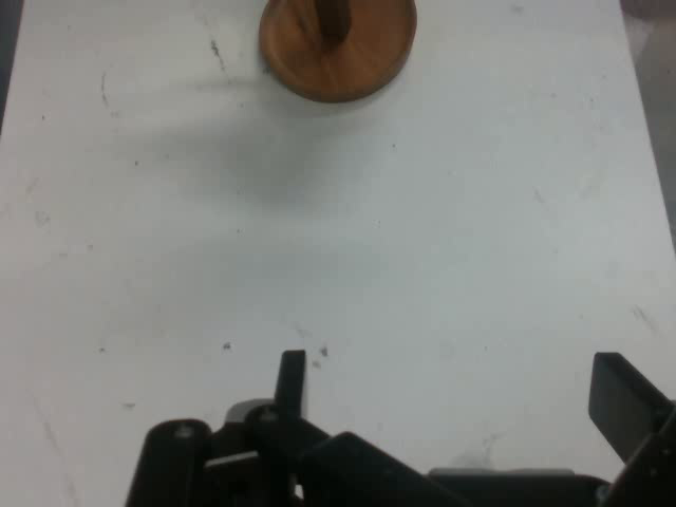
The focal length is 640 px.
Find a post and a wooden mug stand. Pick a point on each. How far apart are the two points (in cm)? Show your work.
Post: at (334, 16), depth ~ 57.1 cm
Wooden mug stand: at (334, 50), depth ~ 59.8 cm
Difference in the image plane ~ 2.1 cm
Depth difference = 59.8 - 57.1 = 2.7 cm
Straight-line distance = sqrt(difference in the image plane**2 + depth difference**2) = sqrt(2.1**2 + 2.7**2) = 3.4 cm
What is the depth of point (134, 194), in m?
0.593
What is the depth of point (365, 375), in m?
0.502
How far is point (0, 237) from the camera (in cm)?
59.7
